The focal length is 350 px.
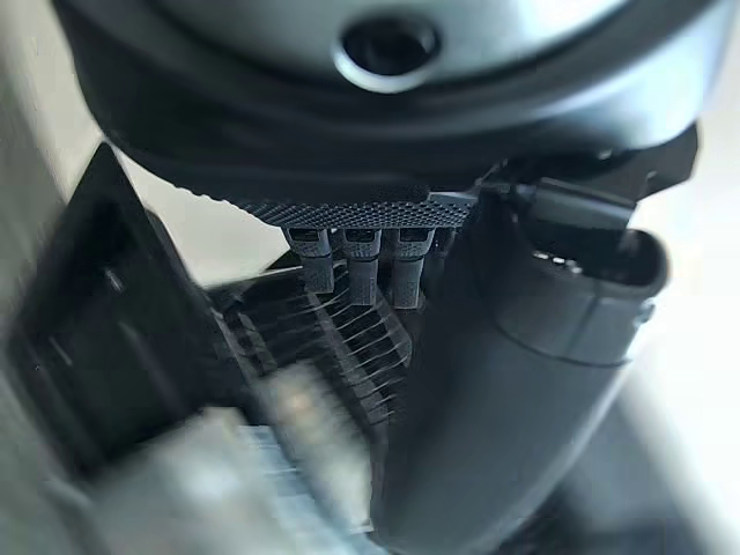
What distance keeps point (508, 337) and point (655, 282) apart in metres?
0.022

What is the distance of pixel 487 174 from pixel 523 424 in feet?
0.155

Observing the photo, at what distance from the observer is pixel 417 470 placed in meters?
0.083

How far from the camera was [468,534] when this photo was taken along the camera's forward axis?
84 mm

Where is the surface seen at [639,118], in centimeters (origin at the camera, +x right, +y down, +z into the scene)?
(3.4, -2.3, 4.7)

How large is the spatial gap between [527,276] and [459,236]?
0.053ft

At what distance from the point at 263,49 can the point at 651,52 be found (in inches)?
1.86

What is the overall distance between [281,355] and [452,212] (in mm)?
494

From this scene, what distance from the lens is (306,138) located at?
0.051m

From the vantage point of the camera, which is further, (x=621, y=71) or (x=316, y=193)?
(x=316, y=193)

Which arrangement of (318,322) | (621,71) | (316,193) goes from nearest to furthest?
(621,71)
(316,193)
(318,322)

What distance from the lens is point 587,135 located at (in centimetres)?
4.9

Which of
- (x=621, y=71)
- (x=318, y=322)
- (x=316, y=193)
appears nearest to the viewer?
(x=621, y=71)

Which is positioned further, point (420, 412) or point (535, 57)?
point (420, 412)

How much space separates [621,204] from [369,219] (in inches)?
2.36

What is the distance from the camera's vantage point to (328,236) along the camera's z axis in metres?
0.140

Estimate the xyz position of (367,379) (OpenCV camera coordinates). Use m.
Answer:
(-0.027, 0.124, 0.492)

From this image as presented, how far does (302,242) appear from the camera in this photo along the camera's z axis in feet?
0.419

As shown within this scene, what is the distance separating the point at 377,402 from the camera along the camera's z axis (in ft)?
1.617

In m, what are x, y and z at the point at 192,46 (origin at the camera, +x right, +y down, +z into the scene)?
(-0.024, -0.031, 0.044)

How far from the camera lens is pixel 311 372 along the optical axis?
52.4cm

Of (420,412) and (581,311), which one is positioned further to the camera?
(420,412)

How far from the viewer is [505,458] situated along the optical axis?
7.3 cm
